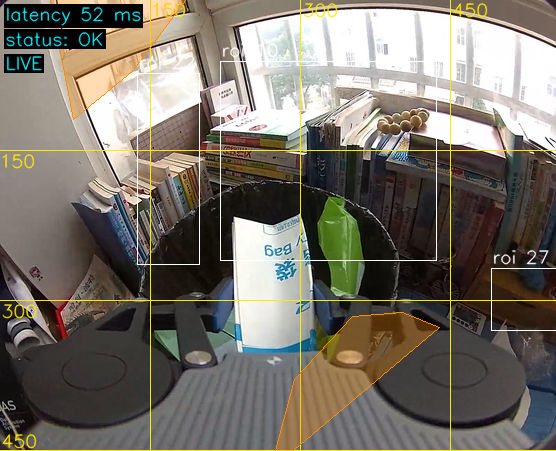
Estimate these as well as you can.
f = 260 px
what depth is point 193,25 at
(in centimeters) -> 56.0 centimeters
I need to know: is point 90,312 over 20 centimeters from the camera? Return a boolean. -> true
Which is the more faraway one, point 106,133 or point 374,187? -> point 106,133
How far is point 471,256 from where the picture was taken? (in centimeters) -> 34.9 centimeters
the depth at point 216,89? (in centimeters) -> 66.4 centimeters
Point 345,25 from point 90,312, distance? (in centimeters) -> 92.0 centimeters
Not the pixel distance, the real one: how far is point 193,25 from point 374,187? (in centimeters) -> 66.7 centimeters
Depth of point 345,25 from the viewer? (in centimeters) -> 49.4 centimeters
